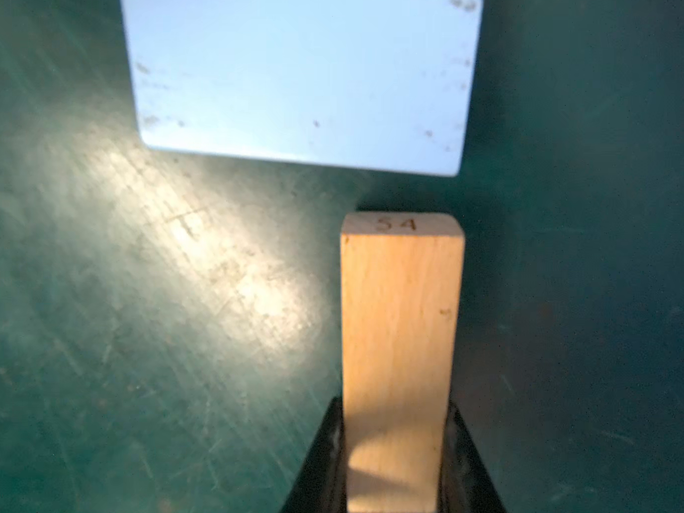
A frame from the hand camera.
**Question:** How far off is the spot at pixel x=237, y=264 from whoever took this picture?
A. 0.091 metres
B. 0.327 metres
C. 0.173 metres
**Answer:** A

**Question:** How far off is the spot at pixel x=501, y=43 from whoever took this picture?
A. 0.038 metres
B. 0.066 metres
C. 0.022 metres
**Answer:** B

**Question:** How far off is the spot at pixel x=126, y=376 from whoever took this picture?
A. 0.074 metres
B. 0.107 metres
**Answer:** B

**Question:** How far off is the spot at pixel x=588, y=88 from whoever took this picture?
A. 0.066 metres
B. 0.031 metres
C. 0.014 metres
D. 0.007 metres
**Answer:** A

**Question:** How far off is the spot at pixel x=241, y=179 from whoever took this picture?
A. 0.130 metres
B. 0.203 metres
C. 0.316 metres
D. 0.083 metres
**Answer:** D

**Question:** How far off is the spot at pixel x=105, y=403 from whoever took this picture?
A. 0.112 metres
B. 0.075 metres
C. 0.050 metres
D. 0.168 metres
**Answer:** A

